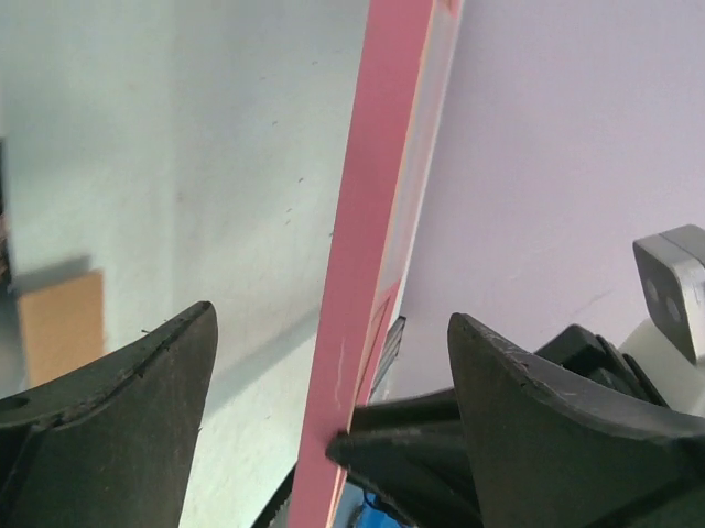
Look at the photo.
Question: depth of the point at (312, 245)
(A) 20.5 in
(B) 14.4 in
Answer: (B)

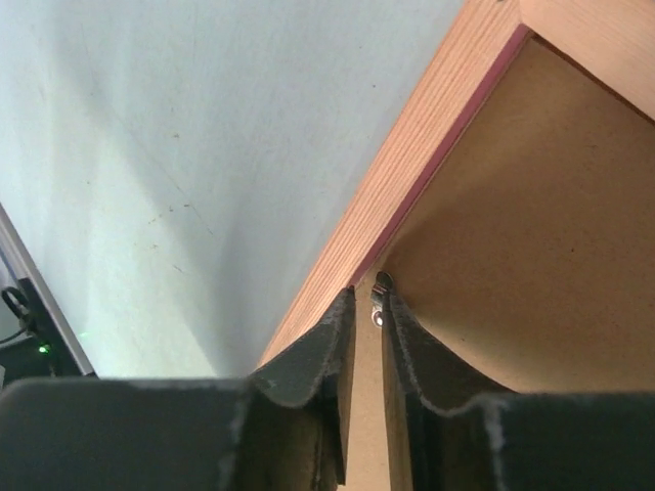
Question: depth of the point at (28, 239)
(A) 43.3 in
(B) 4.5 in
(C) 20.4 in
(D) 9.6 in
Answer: (C)

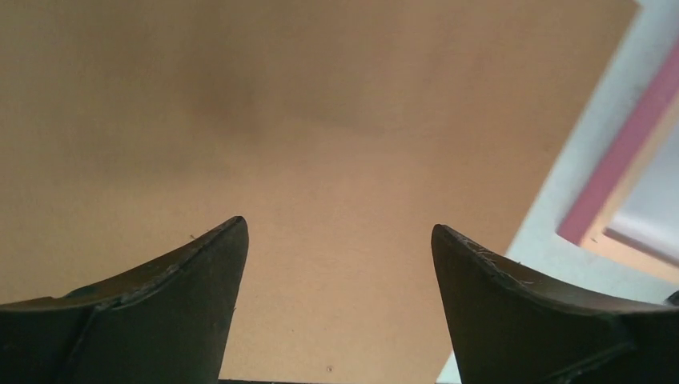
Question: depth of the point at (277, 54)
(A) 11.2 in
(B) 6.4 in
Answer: (B)

